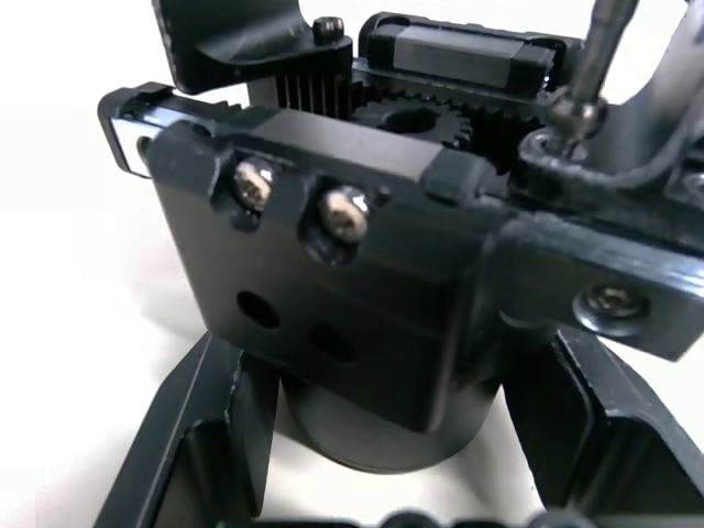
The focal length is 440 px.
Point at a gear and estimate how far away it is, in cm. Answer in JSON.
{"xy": [424, 118], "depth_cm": 6.1}
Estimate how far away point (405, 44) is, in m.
0.07
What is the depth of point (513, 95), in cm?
6.1
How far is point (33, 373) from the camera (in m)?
0.10
